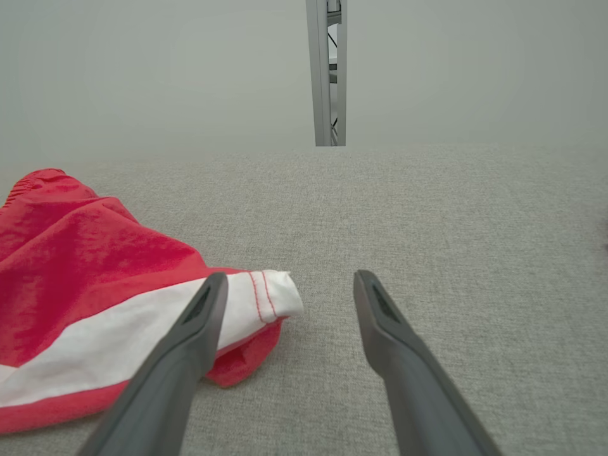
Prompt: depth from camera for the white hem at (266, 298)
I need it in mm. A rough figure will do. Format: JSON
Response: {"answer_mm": 130}

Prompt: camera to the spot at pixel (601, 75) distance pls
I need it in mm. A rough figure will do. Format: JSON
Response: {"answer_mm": 505}

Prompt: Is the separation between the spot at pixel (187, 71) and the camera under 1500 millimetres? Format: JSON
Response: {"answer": true}

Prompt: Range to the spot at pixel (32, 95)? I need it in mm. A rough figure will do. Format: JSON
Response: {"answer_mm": 672}

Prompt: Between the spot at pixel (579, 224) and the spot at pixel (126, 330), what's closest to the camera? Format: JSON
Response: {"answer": "spot at pixel (126, 330)"}

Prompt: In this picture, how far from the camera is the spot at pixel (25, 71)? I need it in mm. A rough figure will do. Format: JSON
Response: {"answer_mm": 638}

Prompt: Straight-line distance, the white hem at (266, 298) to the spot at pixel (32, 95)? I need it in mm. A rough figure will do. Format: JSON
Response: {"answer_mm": 886}

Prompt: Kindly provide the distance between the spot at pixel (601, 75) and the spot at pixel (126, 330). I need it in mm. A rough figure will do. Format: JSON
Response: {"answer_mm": 727}

